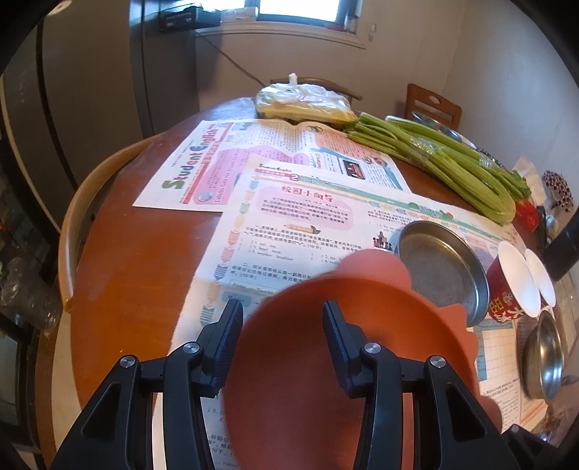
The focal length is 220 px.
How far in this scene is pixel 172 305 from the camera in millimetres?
160

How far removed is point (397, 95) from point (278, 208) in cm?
138.7

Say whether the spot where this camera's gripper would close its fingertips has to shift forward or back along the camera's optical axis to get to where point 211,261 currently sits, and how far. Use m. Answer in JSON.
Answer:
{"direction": "forward", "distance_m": 0.056}

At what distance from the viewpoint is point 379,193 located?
0.918ft

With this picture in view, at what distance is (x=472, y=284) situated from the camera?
0.658ft

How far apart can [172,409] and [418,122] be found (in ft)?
2.168

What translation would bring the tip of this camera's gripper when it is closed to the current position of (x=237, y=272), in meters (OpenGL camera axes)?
(-0.040, 0.014, -0.053)

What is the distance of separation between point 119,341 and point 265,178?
0.770 ft

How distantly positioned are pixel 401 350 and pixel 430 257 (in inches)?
5.53

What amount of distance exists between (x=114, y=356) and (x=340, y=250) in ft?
0.743

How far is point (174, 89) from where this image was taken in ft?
2.259

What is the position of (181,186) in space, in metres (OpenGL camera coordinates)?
(-0.129, 0.075, -0.248)

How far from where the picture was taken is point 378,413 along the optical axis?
47 millimetres

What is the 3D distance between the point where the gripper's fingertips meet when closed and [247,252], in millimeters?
81

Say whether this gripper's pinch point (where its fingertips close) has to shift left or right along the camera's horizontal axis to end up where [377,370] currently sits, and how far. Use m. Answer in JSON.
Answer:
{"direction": "right", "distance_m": 0.032}

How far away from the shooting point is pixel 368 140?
1.236 ft

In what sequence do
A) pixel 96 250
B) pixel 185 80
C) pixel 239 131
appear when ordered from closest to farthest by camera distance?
1. pixel 96 250
2. pixel 239 131
3. pixel 185 80

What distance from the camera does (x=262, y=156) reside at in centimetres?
29.4

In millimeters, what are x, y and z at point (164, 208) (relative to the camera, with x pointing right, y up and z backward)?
(-136, 44, -222)

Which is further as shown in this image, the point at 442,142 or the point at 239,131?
the point at 442,142

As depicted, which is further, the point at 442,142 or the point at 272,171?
the point at 442,142

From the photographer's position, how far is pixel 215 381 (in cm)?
6.7

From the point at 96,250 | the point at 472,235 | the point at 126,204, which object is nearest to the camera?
the point at 96,250

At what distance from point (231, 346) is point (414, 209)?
29.0 cm

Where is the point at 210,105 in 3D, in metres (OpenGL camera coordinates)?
(-0.436, 0.832, -1.057)

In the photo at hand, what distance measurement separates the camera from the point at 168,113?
705 mm

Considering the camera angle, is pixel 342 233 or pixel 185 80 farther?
pixel 185 80
